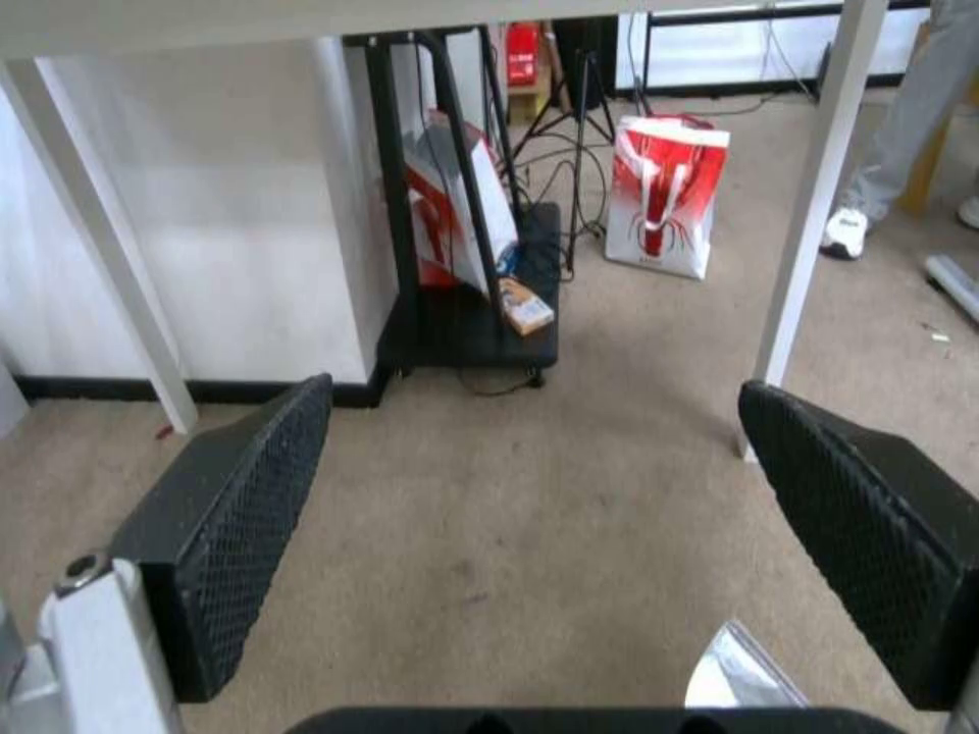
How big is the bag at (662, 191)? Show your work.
Actual size ≈ 26.8 cm
Endpoints: (613, 183), (713, 201)
Apparent size = √((713 - 613)² + (201 - 183)²) = 102 px
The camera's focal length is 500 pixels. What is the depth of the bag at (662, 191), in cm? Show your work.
Distance = focal length × actual size / apparent size = 500 × 26.8 / 102 = 131.4 cm
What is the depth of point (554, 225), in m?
1.502
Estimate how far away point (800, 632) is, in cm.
72.5
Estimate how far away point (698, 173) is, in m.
1.292
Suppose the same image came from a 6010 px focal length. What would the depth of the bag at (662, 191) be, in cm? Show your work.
Distance = focal length × actual size / apparent size = 6010 × 26.8 / 102 = 1579.1 cm
